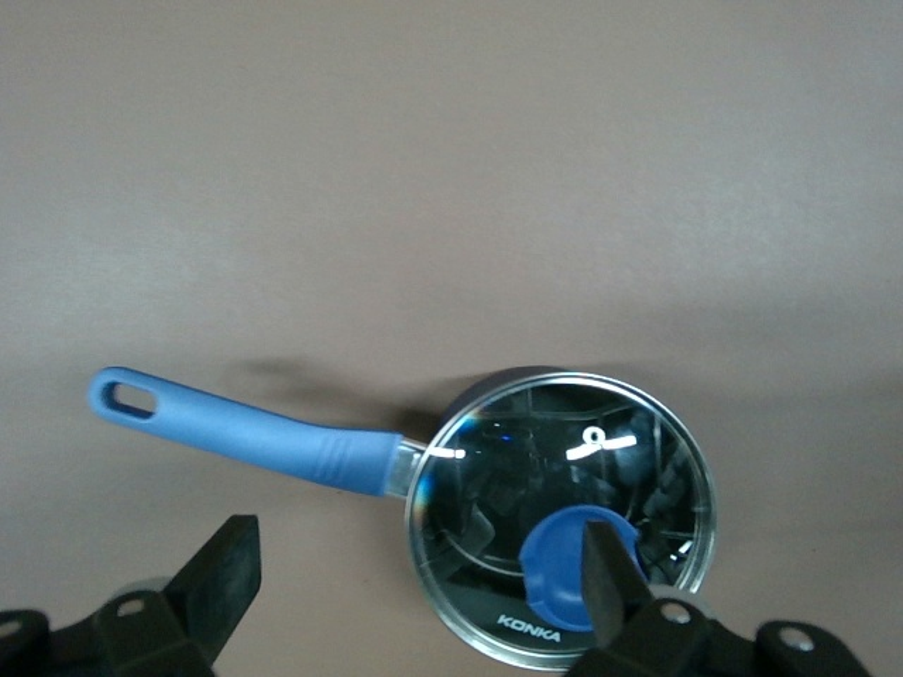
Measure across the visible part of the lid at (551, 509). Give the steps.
True size ~ 16.8 cm
Endpoints: (424, 587), (685, 429)
Size in pixels = sqrt((685 - 424)**2 + (587 - 429)**2) = 305 px
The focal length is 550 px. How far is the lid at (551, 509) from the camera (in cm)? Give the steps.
Depth = focal length * true size / size in pixels = 550 * 16.8 / 305 = 30.3 cm
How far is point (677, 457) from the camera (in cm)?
30.3
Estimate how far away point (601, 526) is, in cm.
14.4
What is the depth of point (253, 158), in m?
0.362
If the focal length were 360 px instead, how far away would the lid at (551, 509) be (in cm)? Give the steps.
Depth = focal length * true size / size in pixels = 360 * 16.8 / 305 = 19.8 cm
